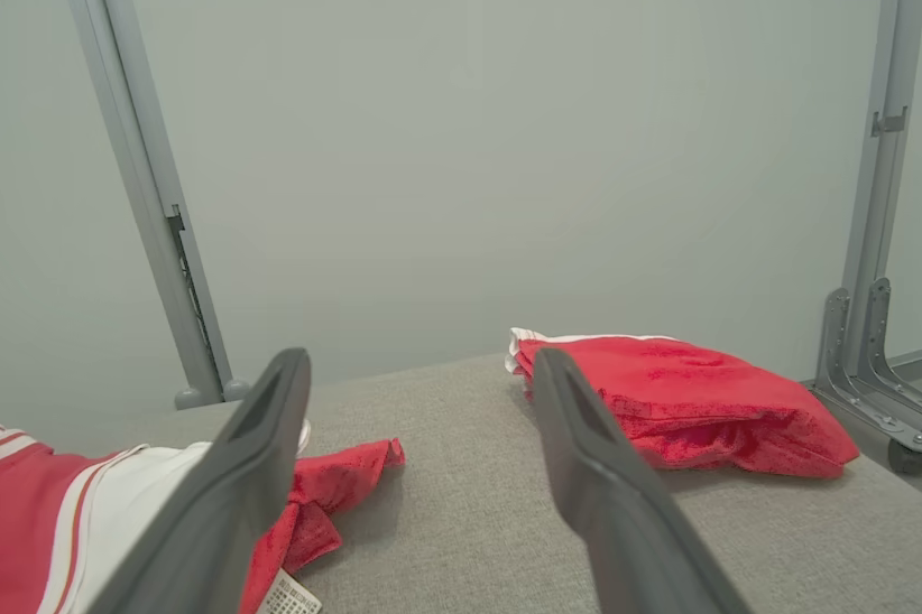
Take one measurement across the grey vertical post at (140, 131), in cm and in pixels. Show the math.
Actual size ≈ 7.0 cm
Opposite edges: (110, 139), (164, 125)
Size in pixels = sqrt((164 - 110)^2 + (139 - 125)^2) = 56 px
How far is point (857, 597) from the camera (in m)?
0.232
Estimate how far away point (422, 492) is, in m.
0.324
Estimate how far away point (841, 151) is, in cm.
78.4
